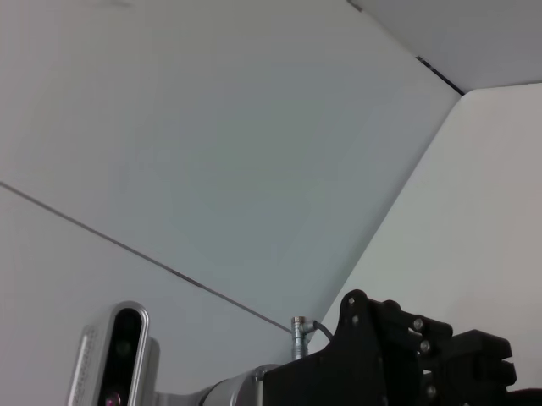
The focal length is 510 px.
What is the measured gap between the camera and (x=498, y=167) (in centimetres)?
58.1

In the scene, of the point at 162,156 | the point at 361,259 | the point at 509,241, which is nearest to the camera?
the point at 509,241

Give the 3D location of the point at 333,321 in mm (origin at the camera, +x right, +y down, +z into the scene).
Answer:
(76, 158, 689)

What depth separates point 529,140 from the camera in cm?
56.1

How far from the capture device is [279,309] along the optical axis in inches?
26.61

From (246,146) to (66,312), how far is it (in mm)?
277

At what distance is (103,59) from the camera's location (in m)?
0.543

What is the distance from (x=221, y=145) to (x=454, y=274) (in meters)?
0.299

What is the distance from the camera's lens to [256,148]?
2.053 ft

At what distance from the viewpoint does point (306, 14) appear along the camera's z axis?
2.040ft

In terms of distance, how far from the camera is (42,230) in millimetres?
547

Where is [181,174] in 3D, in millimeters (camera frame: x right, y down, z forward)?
(-110, -35, 594)

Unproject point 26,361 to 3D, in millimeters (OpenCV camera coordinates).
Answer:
(-273, 172, 564)

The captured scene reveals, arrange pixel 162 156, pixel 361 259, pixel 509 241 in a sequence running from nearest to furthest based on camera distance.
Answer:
pixel 509 241 → pixel 162 156 → pixel 361 259

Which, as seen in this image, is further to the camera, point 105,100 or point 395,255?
point 395,255

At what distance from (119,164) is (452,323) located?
0.388m

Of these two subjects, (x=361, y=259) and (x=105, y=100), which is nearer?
(x=105, y=100)

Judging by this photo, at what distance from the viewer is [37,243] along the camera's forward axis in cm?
54.7

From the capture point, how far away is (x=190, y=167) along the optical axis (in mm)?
597

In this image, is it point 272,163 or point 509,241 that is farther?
point 272,163

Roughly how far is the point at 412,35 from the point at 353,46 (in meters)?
0.075

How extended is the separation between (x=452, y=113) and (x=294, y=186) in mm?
255

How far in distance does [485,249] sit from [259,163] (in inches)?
10.78
